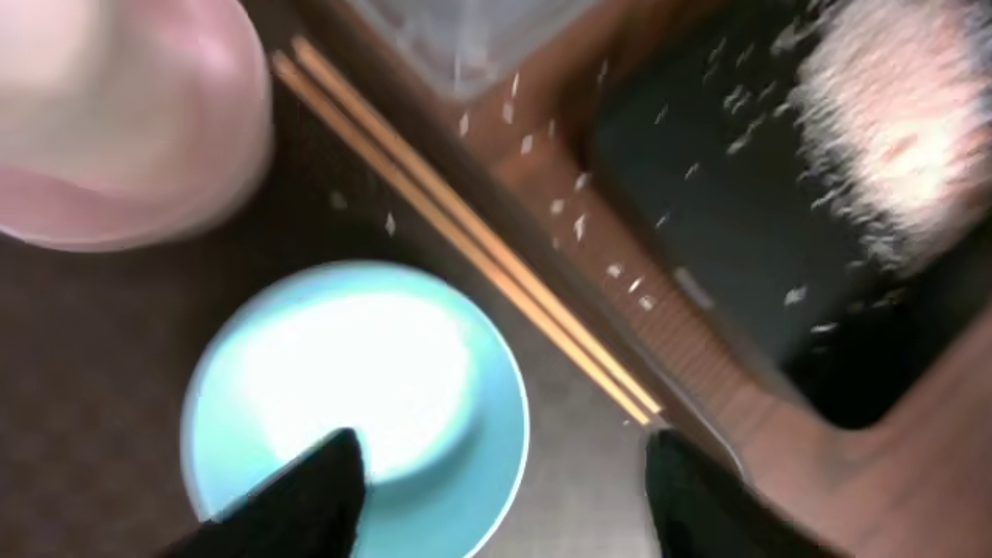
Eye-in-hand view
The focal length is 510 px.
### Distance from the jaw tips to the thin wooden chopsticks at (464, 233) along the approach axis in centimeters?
15.1

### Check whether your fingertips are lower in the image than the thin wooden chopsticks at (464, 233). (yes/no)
yes

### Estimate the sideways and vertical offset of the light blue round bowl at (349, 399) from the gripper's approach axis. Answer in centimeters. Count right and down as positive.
(-6.6, 7.3)

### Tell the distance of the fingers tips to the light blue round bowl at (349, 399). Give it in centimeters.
14.5

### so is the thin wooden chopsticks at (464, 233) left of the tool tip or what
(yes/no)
yes

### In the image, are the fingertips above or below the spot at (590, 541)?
above

